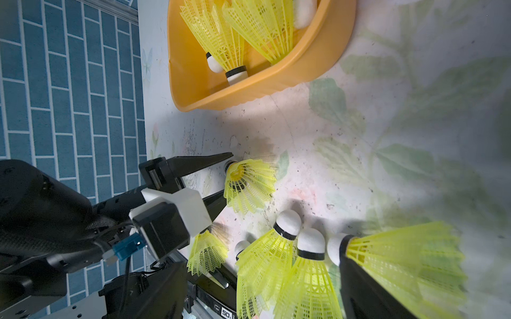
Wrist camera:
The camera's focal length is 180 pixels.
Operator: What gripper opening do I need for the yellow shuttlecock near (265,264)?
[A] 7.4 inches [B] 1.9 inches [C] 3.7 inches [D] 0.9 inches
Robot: [B]
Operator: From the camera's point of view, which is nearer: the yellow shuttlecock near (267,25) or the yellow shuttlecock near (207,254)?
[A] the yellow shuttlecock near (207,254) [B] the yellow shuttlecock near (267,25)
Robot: [B]
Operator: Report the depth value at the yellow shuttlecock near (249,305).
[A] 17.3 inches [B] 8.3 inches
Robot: [B]
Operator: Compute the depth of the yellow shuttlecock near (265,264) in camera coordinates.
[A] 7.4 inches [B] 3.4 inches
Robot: [A]
